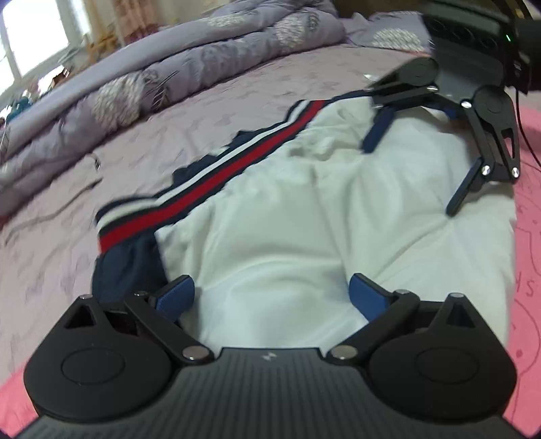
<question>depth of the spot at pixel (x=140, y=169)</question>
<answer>I'd estimate 36.1 centimetres.</answer>
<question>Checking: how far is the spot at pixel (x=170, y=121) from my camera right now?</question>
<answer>49.7 centimetres or so.</answer>
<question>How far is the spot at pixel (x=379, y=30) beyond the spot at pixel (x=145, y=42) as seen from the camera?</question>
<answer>The spot at pixel (x=379, y=30) is 18.0 centimetres farther back.</answer>
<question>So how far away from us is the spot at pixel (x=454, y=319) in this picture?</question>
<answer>It's about 7.2 centimetres away.</answer>
